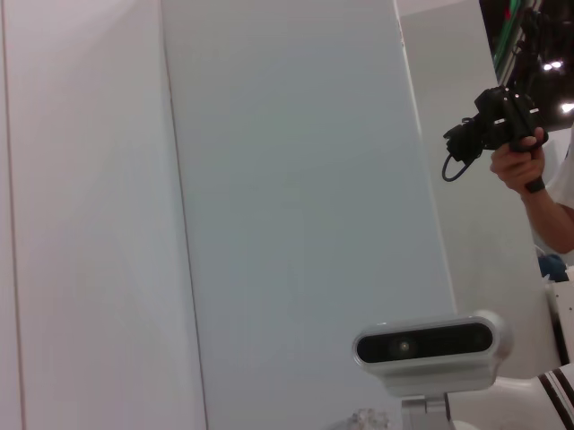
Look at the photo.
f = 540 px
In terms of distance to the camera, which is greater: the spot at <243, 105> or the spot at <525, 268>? the spot at <525, 268>
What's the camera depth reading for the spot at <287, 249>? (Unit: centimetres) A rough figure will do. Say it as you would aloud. eighty-five centimetres
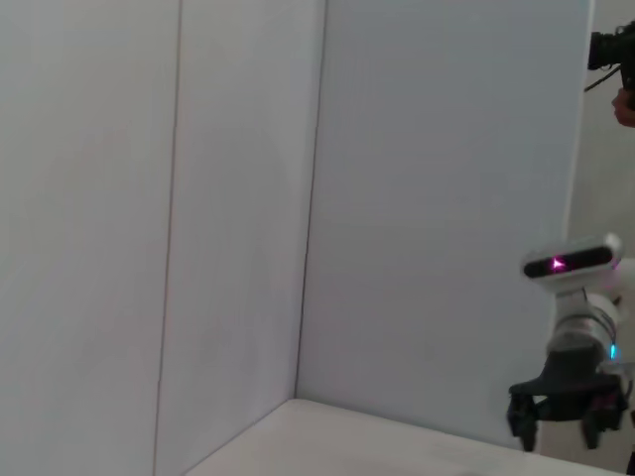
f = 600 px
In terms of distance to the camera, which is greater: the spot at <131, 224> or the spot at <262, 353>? the spot at <262, 353>
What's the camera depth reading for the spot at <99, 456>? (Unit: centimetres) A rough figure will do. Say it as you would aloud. sixty centimetres
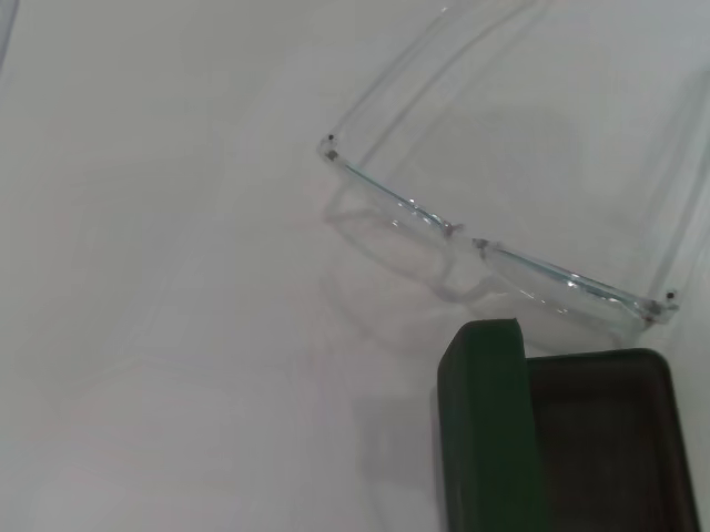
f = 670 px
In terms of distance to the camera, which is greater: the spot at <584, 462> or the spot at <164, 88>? the spot at <164, 88>
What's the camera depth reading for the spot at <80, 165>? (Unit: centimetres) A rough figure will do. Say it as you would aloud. thirty-nine centimetres
